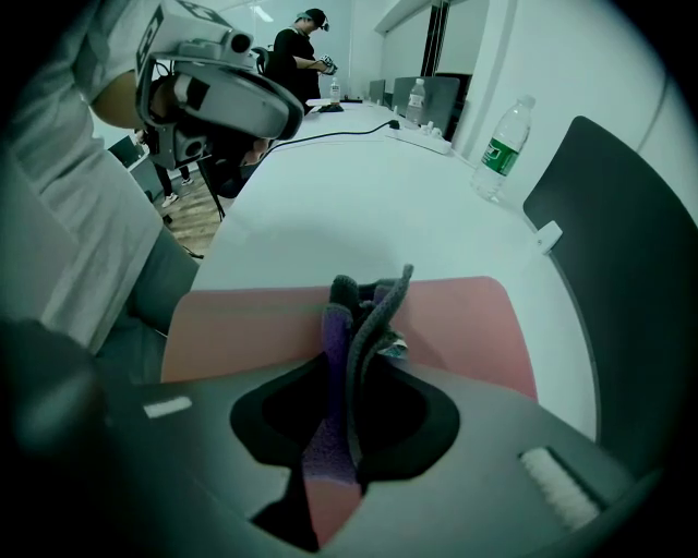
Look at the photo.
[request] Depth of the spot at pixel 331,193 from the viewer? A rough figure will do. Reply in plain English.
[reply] Its depth is about 25 cm.
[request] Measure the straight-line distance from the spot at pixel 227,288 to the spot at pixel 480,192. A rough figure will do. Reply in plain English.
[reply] Around 47 cm.
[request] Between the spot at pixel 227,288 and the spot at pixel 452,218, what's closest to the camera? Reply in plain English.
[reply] Closer: the spot at pixel 227,288
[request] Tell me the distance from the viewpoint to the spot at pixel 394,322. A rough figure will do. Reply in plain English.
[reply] Somewhere near 15 cm.
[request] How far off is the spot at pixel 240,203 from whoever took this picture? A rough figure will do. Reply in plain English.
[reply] 24 cm.
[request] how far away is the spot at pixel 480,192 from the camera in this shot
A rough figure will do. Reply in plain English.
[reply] I'd say 28 cm.
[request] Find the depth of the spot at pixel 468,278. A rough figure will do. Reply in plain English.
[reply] It's roughly 17 cm from the lens.
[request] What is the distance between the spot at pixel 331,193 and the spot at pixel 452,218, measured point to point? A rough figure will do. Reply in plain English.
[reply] My estimate is 20 cm.
